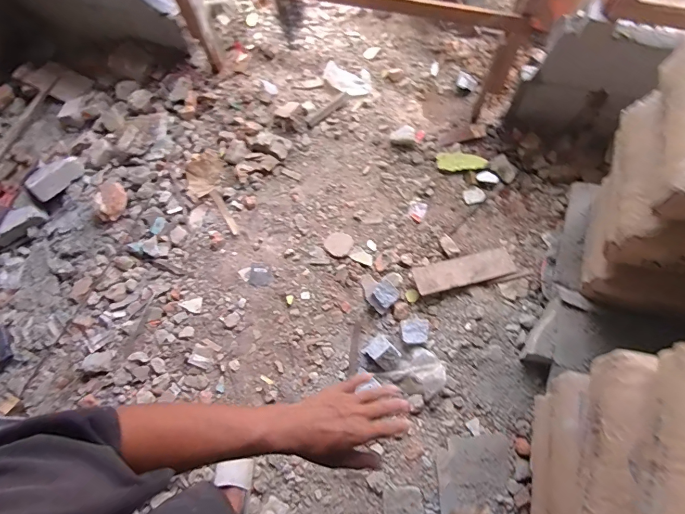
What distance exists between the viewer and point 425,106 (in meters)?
1.592

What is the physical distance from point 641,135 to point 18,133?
217.2cm

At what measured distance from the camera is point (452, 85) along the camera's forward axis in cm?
162.3

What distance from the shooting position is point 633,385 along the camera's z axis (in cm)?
65.1

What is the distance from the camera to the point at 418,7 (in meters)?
1.296

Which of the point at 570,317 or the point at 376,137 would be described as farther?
the point at 376,137

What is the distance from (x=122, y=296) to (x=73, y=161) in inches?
22.09

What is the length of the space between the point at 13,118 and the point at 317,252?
145.5 centimetres

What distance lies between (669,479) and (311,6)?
2030 millimetres

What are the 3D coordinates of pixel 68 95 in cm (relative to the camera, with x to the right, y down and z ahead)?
(-119.1, -70.1, 171.3)

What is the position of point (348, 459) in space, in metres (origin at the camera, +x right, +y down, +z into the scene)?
(0.007, 0.236, 0.458)

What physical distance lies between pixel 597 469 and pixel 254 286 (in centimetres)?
106.6

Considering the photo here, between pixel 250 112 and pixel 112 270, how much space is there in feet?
2.629

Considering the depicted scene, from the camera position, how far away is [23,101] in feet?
5.604

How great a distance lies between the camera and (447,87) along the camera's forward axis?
5.338 feet

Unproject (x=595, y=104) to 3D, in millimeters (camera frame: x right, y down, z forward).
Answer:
(908, -548, 1411)

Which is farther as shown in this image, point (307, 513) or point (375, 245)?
point (375, 245)

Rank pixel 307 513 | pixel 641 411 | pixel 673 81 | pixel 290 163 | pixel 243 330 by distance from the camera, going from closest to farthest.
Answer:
pixel 641 411
pixel 673 81
pixel 307 513
pixel 243 330
pixel 290 163

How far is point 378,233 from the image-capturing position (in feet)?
4.662

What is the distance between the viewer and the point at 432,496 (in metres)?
1.106

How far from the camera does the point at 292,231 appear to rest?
4.747ft

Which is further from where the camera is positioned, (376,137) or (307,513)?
(376,137)

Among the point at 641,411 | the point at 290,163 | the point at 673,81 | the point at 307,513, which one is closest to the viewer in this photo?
the point at 641,411
